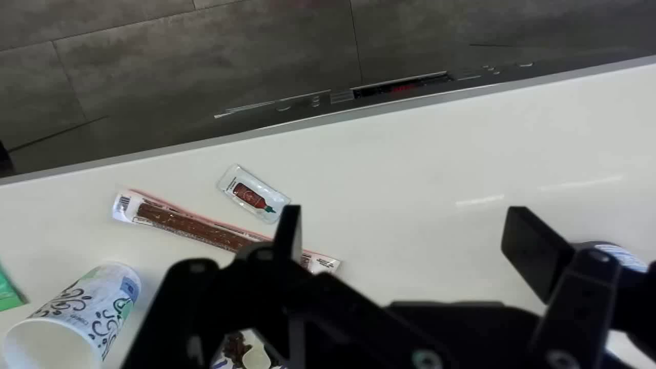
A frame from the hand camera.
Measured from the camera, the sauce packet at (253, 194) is 40.6 cm away.
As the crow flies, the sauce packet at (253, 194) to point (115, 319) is 18.7 cm.
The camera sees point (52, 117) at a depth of 123.5 cm.
